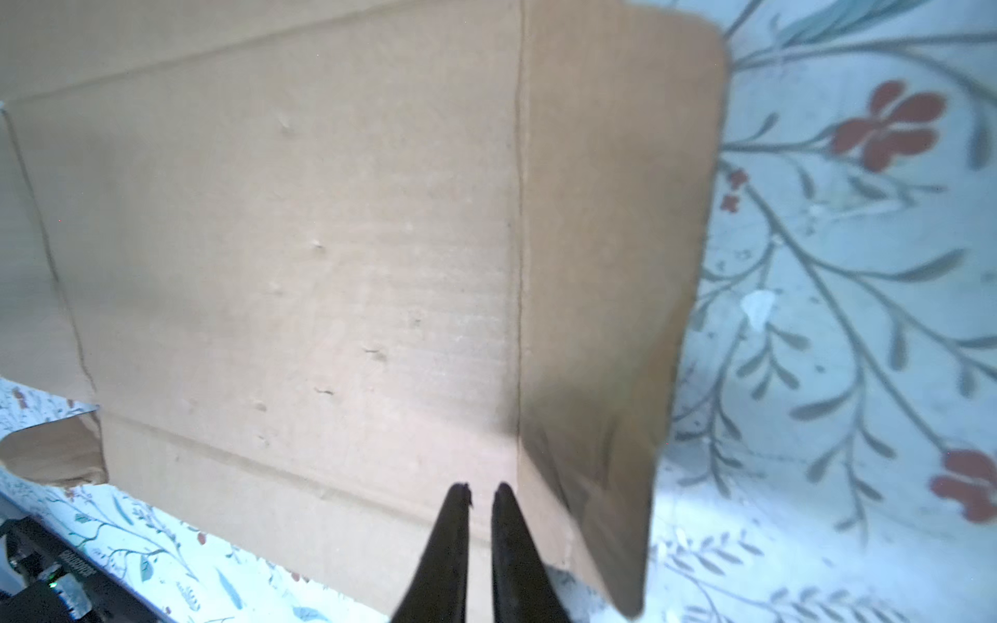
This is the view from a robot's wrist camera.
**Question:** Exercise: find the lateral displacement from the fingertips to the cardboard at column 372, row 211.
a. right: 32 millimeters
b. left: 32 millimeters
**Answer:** b

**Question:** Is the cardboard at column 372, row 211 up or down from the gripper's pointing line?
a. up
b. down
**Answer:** a

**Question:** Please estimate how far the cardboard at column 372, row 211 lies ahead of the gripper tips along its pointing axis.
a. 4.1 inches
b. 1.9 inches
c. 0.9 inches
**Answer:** b

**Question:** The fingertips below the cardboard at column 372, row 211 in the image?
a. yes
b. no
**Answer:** a

